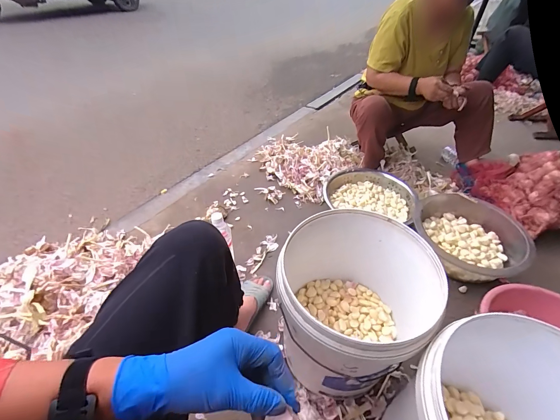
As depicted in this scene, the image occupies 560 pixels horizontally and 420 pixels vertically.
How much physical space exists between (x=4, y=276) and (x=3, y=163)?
0.709m

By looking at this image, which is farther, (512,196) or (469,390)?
(512,196)

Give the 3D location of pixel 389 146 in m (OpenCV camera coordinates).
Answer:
(0.547, -0.319, 1.426)

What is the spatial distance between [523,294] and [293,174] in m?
0.862

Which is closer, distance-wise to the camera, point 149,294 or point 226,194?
point 149,294

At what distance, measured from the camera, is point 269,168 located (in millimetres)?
1333

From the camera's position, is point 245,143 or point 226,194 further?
point 245,143

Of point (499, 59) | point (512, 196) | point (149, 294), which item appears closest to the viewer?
point (149, 294)

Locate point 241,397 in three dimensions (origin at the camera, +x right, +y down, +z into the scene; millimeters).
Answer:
(-36, 173, 264)

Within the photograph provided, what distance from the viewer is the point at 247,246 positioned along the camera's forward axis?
1013 millimetres

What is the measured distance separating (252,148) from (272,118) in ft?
1.163

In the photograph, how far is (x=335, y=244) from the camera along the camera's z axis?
2.346ft

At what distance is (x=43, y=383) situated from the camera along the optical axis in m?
0.248

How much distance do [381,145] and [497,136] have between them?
892 millimetres

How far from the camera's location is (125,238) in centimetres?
98.9

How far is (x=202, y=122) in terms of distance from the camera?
62.72 inches

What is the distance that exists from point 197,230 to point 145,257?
79 millimetres

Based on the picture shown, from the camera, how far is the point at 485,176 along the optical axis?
118.4 centimetres

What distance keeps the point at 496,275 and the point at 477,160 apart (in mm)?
588

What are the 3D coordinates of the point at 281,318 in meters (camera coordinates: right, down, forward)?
(0.003, 0.311, 0.815)

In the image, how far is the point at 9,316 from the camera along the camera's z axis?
674 mm

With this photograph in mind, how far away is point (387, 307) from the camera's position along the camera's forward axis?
2.342ft

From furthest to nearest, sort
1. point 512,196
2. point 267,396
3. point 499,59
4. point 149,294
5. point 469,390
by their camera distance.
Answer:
point 499,59 > point 512,196 > point 469,390 > point 149,294 > point 267,396
